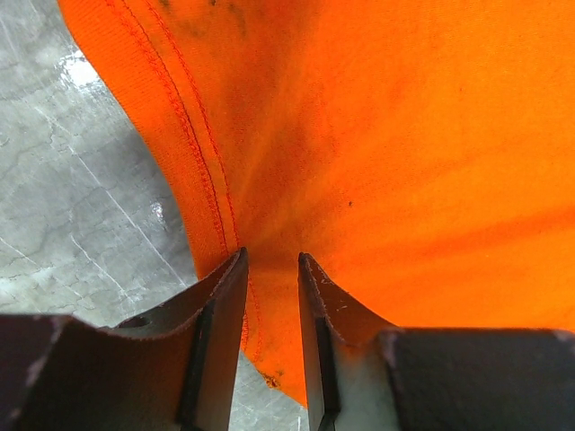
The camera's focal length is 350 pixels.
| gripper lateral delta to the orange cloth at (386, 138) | 4.7cm to the right |
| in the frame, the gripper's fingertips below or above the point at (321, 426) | above |
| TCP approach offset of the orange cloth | 3.8cm |
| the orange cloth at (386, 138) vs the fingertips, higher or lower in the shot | higher |
